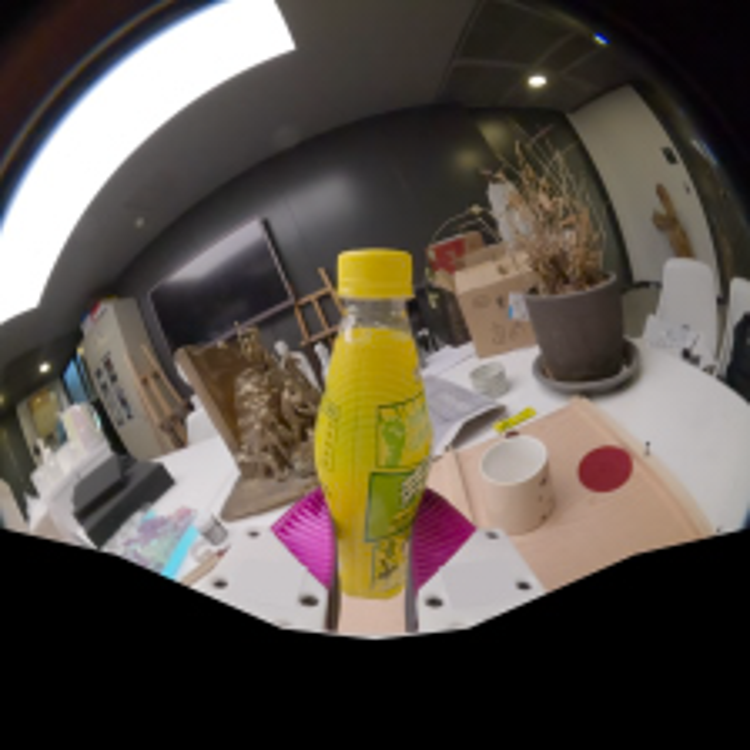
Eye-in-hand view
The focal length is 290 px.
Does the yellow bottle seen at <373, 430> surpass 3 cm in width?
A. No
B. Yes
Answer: B
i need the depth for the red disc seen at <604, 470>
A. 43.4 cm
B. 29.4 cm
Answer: B
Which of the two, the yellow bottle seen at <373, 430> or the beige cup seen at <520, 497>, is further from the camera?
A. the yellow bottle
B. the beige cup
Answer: B
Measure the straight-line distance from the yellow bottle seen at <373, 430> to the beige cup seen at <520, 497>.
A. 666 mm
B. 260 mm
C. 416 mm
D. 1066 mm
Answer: B
